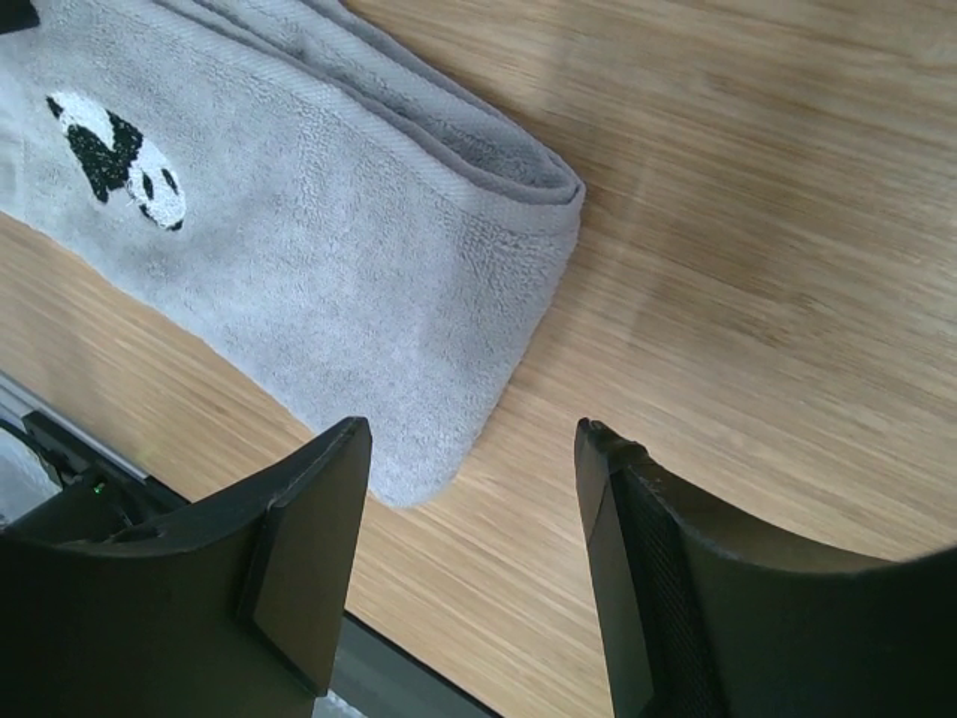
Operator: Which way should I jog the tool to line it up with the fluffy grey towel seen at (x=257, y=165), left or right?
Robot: left
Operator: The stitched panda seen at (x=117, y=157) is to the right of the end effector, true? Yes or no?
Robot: No
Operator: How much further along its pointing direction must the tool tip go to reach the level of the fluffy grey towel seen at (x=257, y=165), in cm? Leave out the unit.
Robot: 8.5
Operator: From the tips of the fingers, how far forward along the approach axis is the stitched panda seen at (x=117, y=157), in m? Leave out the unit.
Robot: 0.112
